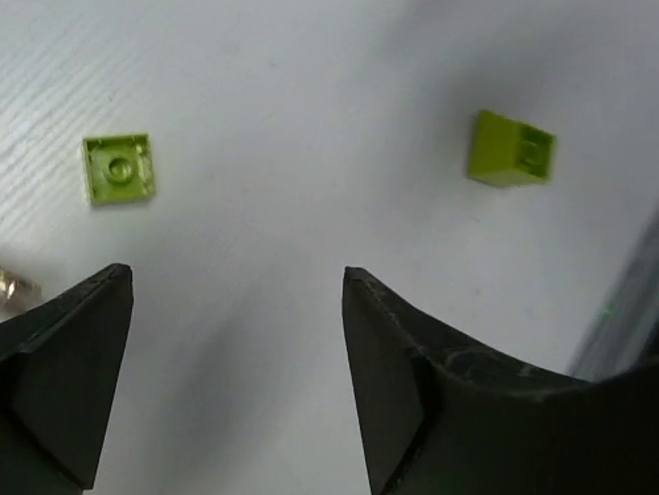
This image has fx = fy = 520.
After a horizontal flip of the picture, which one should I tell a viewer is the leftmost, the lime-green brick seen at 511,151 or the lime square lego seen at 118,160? The lime-green brick.
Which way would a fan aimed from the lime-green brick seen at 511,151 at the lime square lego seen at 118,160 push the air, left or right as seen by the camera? Left.
